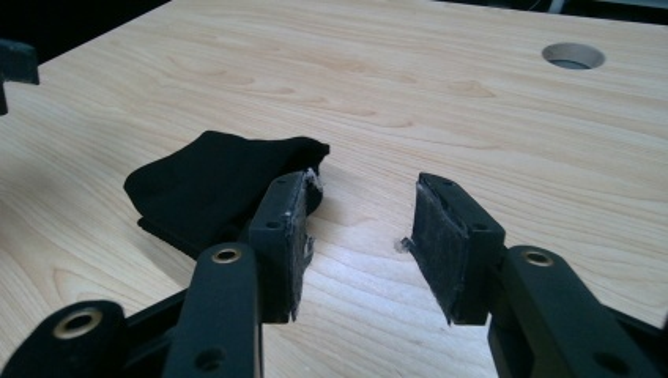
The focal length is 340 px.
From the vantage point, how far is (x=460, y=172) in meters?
0.227

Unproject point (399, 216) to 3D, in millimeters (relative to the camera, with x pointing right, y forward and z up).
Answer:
(41, 209, -16)

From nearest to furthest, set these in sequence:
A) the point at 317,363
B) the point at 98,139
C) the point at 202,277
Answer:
the point at 202,277, the point at 317,363, the point at 98,139

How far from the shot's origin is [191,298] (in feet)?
0.201

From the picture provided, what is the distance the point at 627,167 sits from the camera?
214 mm

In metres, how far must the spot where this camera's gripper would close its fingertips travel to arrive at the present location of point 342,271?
0.085

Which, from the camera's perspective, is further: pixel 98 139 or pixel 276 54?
pixel 276 54

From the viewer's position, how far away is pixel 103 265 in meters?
0.210

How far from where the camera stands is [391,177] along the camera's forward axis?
0.231 metres

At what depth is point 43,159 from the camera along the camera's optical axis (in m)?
0.290

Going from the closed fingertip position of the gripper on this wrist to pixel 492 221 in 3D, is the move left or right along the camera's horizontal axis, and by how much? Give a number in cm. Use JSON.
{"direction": "right", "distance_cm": 2.8}

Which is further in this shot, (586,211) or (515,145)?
(515,145)

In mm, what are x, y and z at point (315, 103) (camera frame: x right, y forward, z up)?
(-15, 299, 76)

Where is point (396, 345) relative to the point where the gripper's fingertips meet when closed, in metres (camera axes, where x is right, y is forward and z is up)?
(0.021, 0.047, -0.065)

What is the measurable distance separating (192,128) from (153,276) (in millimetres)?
142

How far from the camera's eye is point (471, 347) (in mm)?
156

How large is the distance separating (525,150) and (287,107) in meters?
0.189

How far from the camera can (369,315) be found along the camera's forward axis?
0.171m

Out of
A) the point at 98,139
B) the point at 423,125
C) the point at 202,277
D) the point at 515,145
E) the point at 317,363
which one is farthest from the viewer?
the point at 98,139

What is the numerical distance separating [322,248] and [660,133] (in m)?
0.242

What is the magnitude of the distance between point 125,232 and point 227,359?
21.4 centimetres

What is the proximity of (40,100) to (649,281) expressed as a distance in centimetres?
52.5

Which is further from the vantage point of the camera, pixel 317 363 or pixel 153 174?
pixel 153 174

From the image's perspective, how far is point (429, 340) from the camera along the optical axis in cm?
16.0

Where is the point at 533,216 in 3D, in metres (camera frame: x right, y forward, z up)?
(0.117, 0.198, -0.015)

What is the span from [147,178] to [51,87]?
0.295m

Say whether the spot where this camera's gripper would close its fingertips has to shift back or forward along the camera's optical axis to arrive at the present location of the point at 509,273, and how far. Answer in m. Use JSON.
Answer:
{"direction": "back", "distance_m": 0.042}
